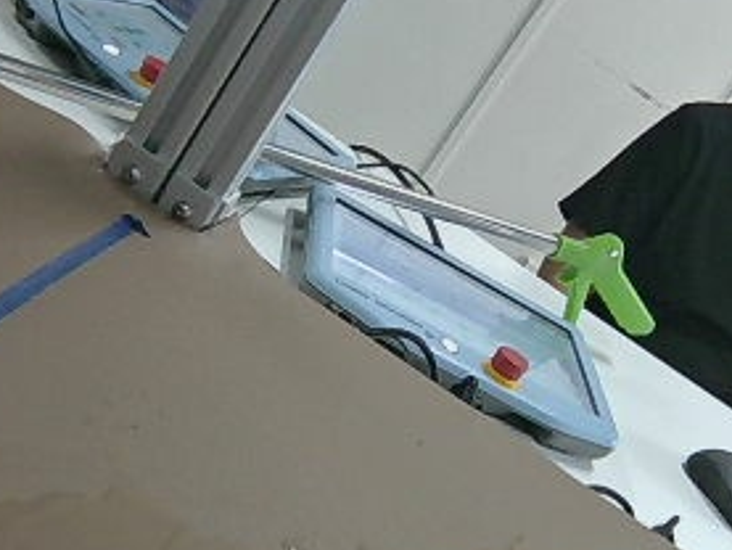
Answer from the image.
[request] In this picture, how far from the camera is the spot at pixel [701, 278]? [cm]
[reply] 154.4 centimetres
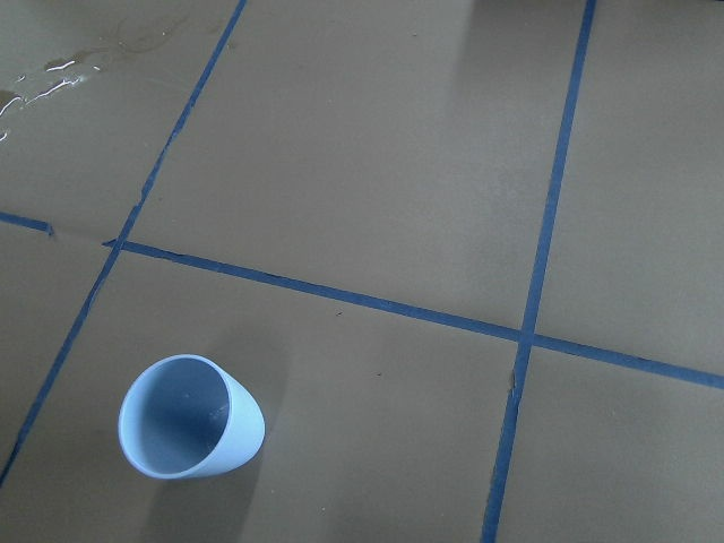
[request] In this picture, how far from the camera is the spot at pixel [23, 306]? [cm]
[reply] 51.2 centimetres
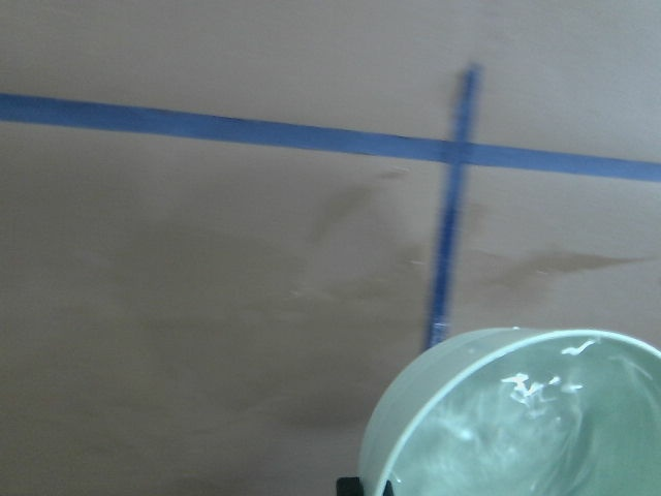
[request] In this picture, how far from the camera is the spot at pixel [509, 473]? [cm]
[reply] 18.9 centimetres
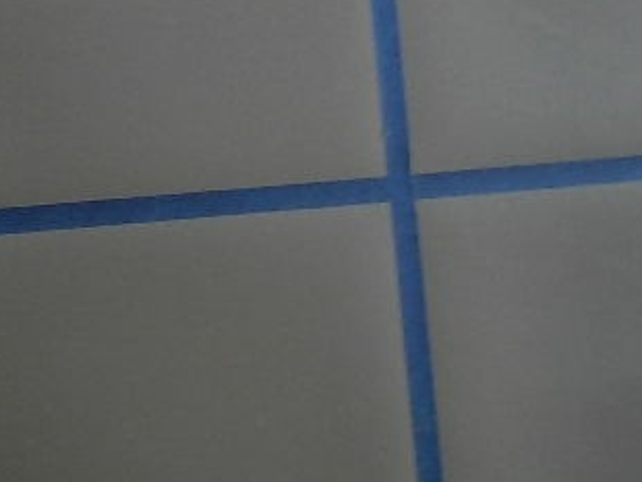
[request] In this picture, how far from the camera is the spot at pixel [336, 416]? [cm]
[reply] 35.9 centimetres
